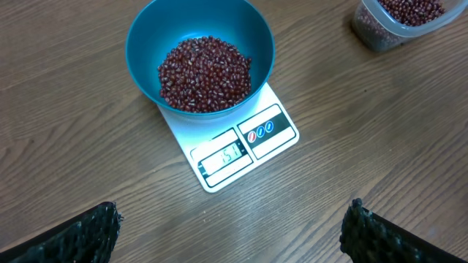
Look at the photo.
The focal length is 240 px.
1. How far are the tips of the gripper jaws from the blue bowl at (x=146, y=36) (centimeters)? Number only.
27.1
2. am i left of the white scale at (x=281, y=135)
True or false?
True
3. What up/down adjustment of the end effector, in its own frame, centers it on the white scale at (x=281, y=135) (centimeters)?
7.8 down
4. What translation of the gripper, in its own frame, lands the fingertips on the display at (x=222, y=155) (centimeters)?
1.6 left, 9.5 down, 20.2 forward
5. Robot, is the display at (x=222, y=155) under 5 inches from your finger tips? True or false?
False
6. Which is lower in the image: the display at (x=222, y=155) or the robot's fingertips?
The robot's fingertips
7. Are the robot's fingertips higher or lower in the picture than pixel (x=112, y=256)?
Higher
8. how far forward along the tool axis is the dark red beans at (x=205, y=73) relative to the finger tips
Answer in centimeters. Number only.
24.0
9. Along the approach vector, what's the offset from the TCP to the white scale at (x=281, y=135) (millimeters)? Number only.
226
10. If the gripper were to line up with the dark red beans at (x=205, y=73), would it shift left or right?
left
